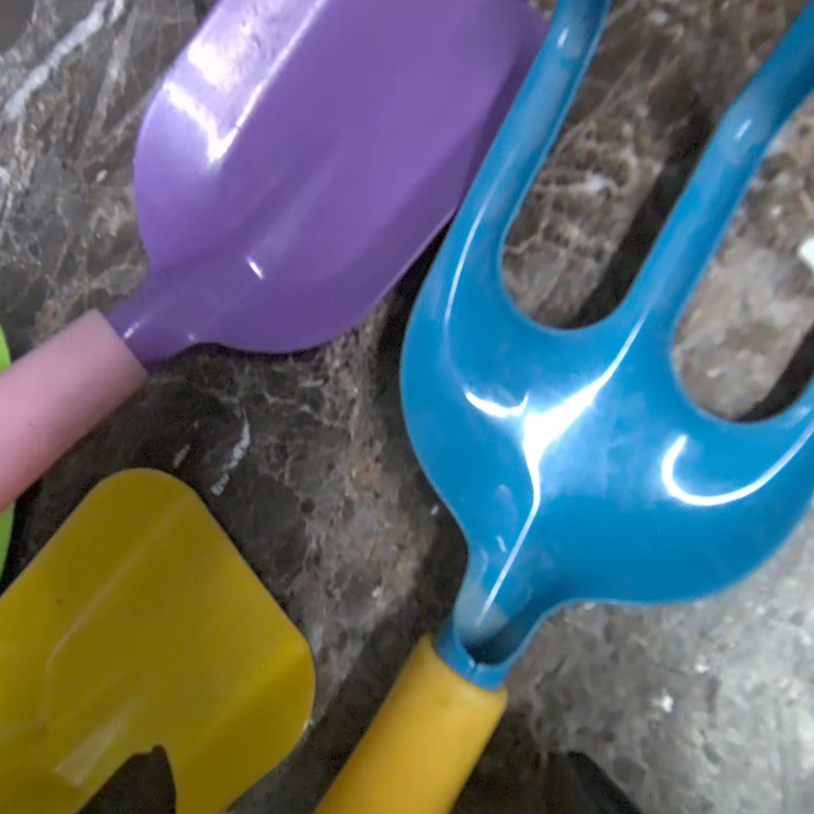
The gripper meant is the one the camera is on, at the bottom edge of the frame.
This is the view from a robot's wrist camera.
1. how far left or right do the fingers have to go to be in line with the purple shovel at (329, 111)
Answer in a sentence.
My estimate is 0.5 centimetres left.
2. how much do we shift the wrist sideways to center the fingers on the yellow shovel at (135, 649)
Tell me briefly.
From here, 5.2 centimetres left.
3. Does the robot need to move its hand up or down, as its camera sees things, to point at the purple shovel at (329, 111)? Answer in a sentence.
Nudge it up.
